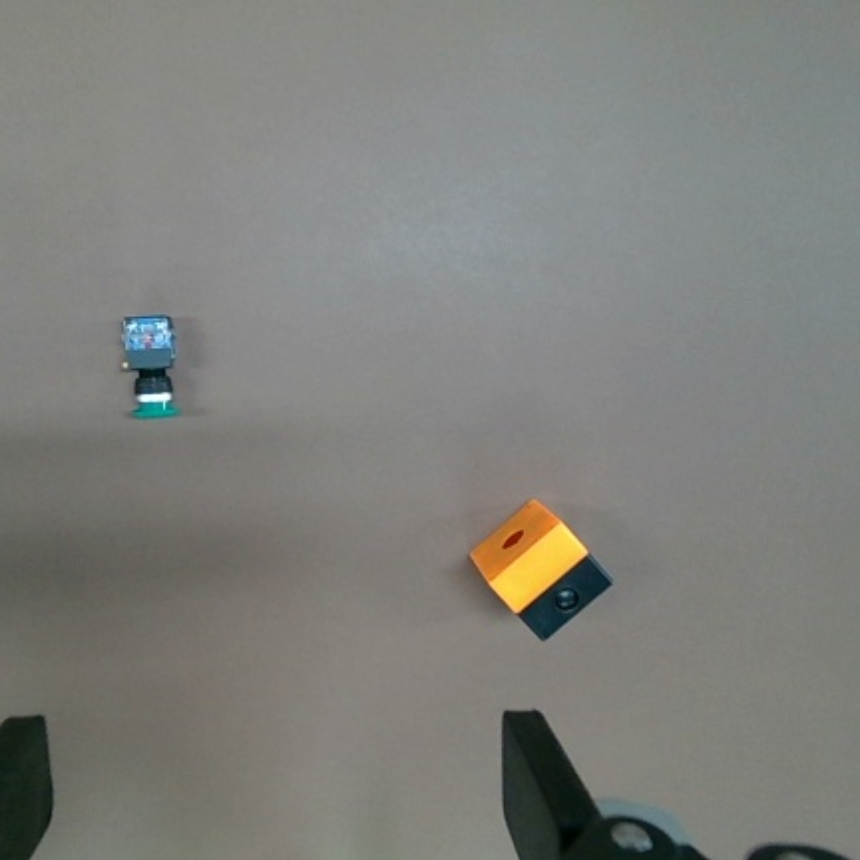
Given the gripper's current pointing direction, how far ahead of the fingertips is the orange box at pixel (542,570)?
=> 0.402 meters
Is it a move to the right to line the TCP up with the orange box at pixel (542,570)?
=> yes
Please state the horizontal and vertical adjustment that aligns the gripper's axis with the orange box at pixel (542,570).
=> right: 0.175 meters, down: 0.082 meters
